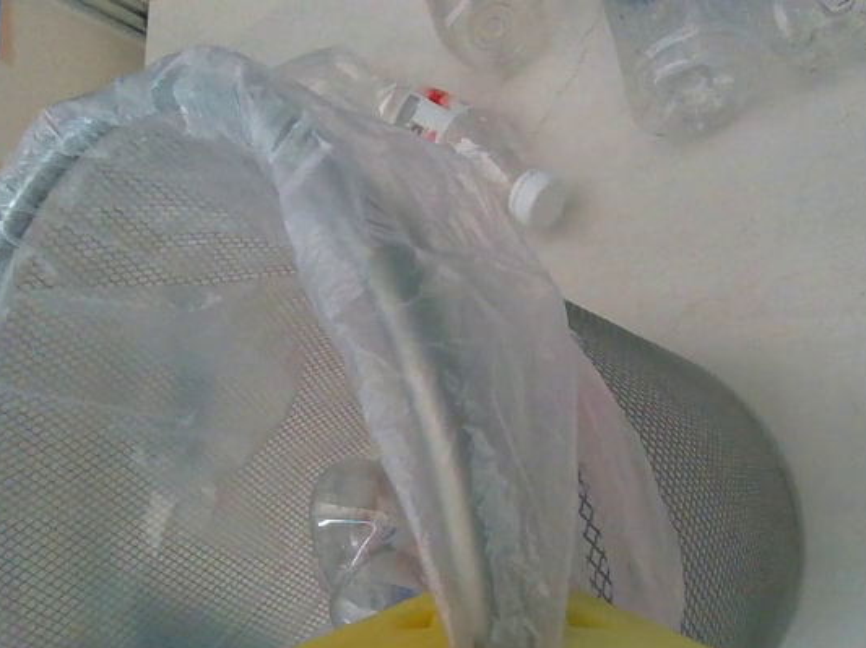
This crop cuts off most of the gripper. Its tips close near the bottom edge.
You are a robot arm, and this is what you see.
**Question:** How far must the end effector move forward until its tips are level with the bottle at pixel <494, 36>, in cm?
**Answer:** Close to 39.0cm.

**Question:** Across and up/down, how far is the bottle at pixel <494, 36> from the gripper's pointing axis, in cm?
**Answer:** You'd move 0.7cm left and 9.2cm up.

